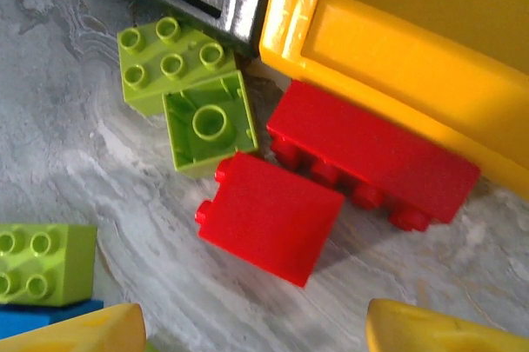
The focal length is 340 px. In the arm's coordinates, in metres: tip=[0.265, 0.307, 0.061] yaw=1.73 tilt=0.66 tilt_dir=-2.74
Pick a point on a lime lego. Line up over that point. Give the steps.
Lime lego: at (29, 263)
Where the gripper would land: (275, 299)
Gap right in the picture ~ -0.095 m
Gap up in the picture ~ 0.015 m
Picture right, in the arm's axes = (cos(yaw), sin(yaw)) = (cos(1.73), sin(1.73)) = (-0.159, 0.987)
Picture up, in the arm's axes = (-sin(yaw), cos(yaw)) = (-0.987, -0.159)
Move = gap right * picture right + gap up * picture up = -0.095 * (-0.159, 0.987) + 0.015 * (-0.987, -0.159) = (0.000, -0.096) m
Goal = tip + move = (0.265, 0.307) + (0.000, -0.096) = (0.265, 0.211) m
Length of the move = sqrt(0.000**2 + (-0.096)**2) = 0.096 m
Lined up already (within 0.02 m)? 0.096 >= 0.02, so no
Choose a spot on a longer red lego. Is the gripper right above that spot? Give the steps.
Longer red lego: at (372, 159)
Where the gripper would land: (275, 299)
Gap right in the picture ~ 0.037 m
Gap up in the picture ~ 0.046 m
Picture right, in the arm's axes = (cos(yaw), sin(yaw)) = (cos(1.73), sin(1.73)) = (-0.159, 0.987)
Picture up, in the arm's axes = (-sin(yaw), cos(yaw)) = (-0.987, -0.159)
Move = gap right * picture right + gap up * picture up = 0.037 * (-0.159, 0.987) + 0.046 * (-0.987, -0.159) = (-0.051, 0.029) m
Goal = tip + move = (0.265, 0.307) + (-0.051, 0.029) = (0.214, 0.336) m
Length of the move = sqrt((-0.051)**2 + 0.029**2) = 0.059 m
Lined up (within 0.02 m)? 0.059 >= 0.02, so no
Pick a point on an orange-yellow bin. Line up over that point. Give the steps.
Orange-yellow bin: at (390, 63)
Where the gripper would land: (275, 299)
Gap right in the picture ~ 0.042 m
Gap up in the picture ~ 0.071 m
Picture right, in the arm's axes = (cos(yaw), sin(yaw)) = (cos(1.73), sin(1.73)) = (-0.159, 0.987)
Picture up, in the arm's axes = (-sin(yaw), cos(yaw)) = (-0.987, -0.159)
Move = gap right * picture right + gap up * picture up = 0.042 * (-0.159, 0.987) + 0.071 * (-0.987, -0.159) = (-0.077, 0.030) m
Goal = tip + move = (0.265, 0.307) + (-0.077, 0.030) = (0.188, 0.337) m
Length of the move = sqrt((-0.077)**2 + 0.030**2) = 0.083 m
Lined up already (within 0.02 m)? 0.083 >= 0.02, so no
